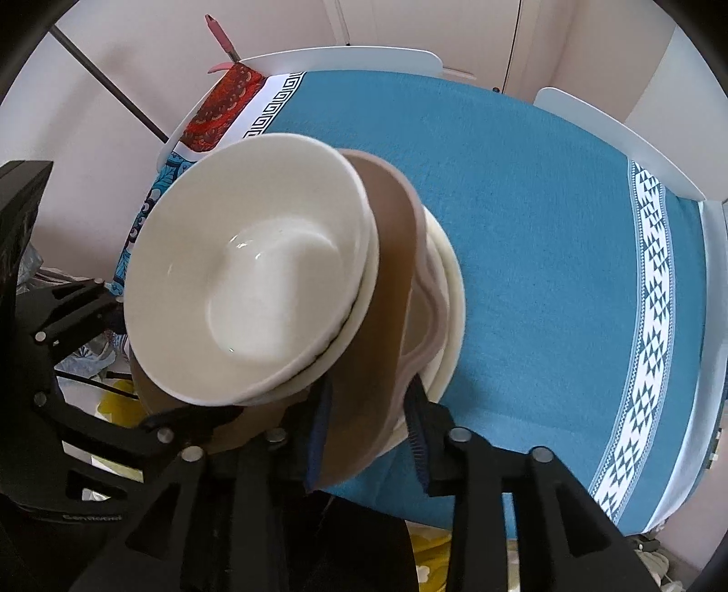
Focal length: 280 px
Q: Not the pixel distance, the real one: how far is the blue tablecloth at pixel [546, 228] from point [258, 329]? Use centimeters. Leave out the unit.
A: 19.9
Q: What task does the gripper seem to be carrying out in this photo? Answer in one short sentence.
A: It seems to be picking up or stacking dishes.
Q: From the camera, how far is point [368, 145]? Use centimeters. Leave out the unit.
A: 19.9
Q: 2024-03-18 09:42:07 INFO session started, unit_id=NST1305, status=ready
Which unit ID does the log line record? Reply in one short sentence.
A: The unit ID recorded is NST1305.
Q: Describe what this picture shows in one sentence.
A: A black gripper is at a stack of cream and brownish dishes above a surface covered with blue cloth that has a white patterned band.
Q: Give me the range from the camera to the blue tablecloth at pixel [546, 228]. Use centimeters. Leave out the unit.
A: 16.6
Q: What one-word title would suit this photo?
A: Dishes
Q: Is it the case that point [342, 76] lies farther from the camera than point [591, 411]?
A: Yes
